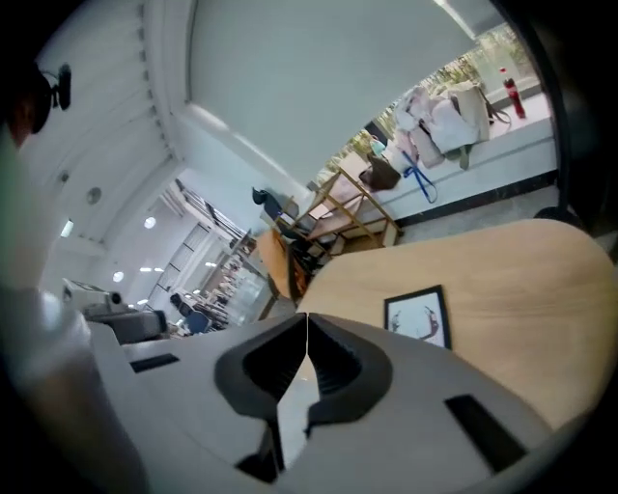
Pixel (236, 153) closer than pixel (399, 142)? (Y/N) Answer: N
Tell me which of pixel (405, 286) and pixel (287, 196) sits nearer to the lens. Answer: Closer: pixel (405, 286)
distance from camera to pixel (314, 259)? Answer: I'd say 5.3 feet.
what's the real distance pixel (314, 259) to pixel (399, 142) Answer: Around 4.3 feet.
What's the range from the camera to pixel (351, 171)? Answer: Looks like 4.5 feet.
Depth reading at pixel (315, 194)? Answer: Close to 3.6 feet.
how far is it pixel (287, 196) to pixel (351, 171) Answer: roughly 2.3 feet
